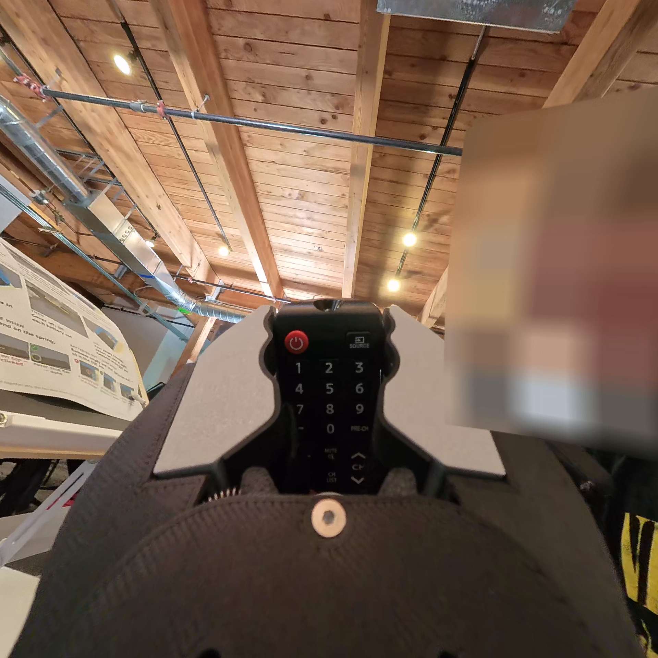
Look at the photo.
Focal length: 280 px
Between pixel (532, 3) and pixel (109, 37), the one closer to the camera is pixel (532, 3).
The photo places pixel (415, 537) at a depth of 0.05 m.
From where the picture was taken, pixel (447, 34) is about 1.70 m away.
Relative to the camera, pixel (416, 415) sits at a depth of 0.07 m.
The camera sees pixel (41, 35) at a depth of 2.03 m.
